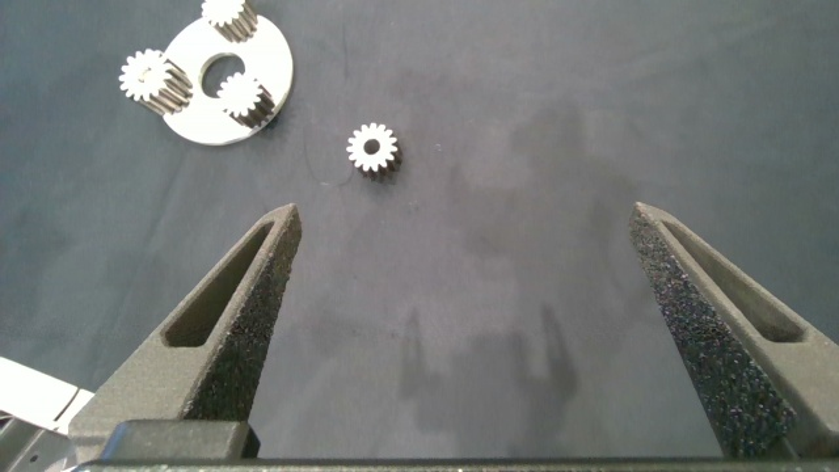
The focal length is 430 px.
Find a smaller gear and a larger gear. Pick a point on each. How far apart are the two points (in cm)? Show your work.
Smaller gear: at (371, 148), depth ≈ 35.6 cm
Larger gear: at (155, 80), depth ≈ 37.2 cm
Difference in the image plane ≈ 20.4 cm
Depth difference = 37.2 − 35.6 = 1.6 cm
Straight-line distance = √(difference in the image plane² + depth difference²) = √(20.4² + 1.6²) = 20.5 cm
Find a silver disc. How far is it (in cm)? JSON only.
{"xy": [269, 66], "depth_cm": 39.7}
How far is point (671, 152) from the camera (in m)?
0.339
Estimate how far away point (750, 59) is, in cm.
34.5
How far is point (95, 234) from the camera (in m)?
0.399
